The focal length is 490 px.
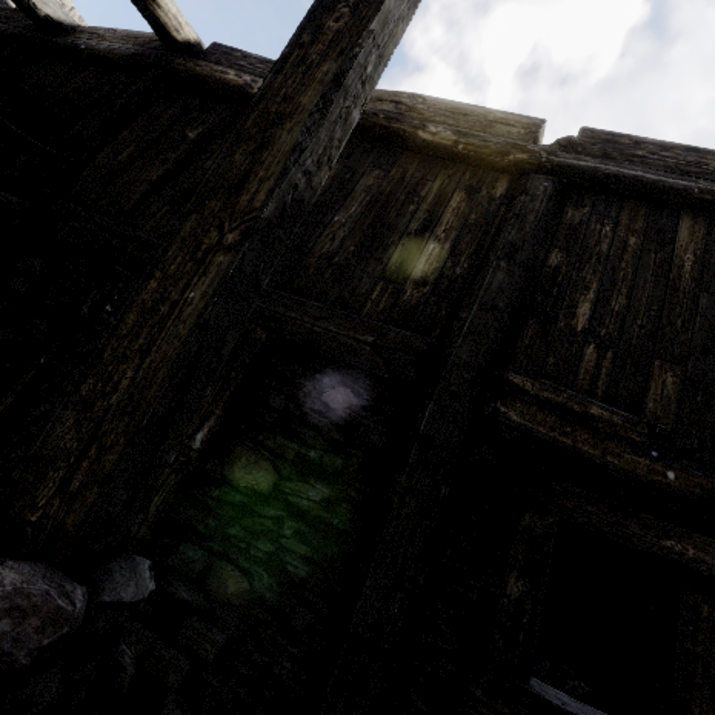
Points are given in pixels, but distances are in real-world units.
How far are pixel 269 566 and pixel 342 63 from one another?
2.95m

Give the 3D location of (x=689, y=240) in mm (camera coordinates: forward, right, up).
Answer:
(3958, 2803, 998)

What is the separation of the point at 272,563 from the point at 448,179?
12.0 ft

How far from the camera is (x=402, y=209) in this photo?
4547mm

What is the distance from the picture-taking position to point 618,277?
389 centimetres

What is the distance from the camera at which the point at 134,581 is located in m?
1.65

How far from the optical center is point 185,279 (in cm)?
164

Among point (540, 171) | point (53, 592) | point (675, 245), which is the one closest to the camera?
point (53, 592)

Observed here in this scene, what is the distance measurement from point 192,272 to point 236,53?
568cm

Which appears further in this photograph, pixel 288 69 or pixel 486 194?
pixel 486 194

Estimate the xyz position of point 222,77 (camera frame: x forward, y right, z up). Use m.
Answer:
(5.60, -1.60, 3.31)

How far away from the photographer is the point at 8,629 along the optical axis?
1.30 metres

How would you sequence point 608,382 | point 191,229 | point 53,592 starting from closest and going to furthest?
point 53,592 → point 191,229 → point 608,382

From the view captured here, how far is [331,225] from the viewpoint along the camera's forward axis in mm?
4580

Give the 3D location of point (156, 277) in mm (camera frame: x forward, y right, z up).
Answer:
(1659, -672, 275)

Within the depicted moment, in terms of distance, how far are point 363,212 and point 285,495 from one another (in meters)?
2.63

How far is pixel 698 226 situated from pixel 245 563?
4443mm

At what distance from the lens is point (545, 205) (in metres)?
4.23

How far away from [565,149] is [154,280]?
184 inches

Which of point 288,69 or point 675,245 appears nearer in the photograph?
point 288,69

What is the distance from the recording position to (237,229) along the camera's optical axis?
5.48ft

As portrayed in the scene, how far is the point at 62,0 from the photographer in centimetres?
1600

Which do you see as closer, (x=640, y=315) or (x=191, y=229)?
(x=191, y=229)
